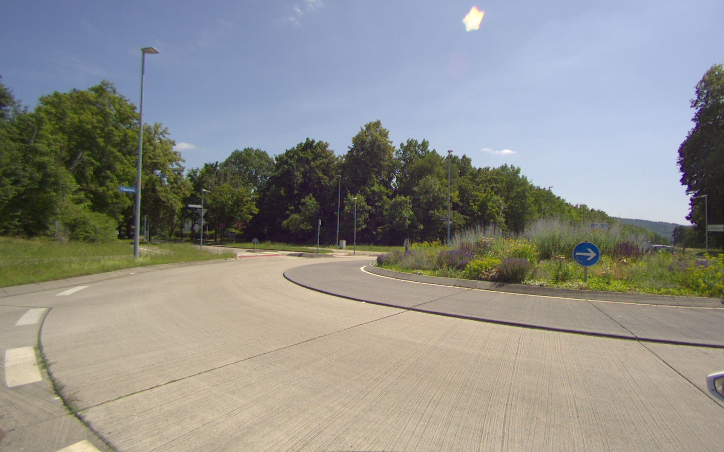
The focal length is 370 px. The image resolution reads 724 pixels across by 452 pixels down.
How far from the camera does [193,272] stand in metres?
12.1

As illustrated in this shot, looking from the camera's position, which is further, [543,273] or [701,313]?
[543,273]

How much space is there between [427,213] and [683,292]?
45.9 meters

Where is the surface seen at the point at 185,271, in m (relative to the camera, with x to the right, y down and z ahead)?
(-6.17, 1.40, 12.78)

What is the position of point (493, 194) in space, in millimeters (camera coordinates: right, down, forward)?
(20919, -5344, 60157)

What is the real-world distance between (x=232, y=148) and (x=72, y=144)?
35922 mm

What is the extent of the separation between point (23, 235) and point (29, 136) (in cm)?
538

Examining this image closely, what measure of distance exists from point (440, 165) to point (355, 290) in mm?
60510

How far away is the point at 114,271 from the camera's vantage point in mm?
11691

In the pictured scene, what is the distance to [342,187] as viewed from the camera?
55558 millimetres

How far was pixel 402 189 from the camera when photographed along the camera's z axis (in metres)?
56.1

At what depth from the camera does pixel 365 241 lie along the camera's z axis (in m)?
52.7

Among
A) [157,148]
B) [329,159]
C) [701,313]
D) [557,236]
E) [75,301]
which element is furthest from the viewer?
[329,159]

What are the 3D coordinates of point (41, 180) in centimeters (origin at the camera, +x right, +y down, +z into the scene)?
(-1825, -259, 2097)

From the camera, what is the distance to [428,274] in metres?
10.2

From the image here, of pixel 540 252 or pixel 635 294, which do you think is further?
pixel 540 252

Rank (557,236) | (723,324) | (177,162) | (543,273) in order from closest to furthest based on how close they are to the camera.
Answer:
(723,324) < (543,273) < (557,236) < (177,162)

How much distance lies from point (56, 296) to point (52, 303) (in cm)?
85

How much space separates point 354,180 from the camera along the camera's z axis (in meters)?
54.8

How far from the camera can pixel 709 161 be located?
132 feet

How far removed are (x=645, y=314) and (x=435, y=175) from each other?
5160 centimetres

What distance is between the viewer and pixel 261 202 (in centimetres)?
5989

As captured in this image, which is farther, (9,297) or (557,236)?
(557,236)
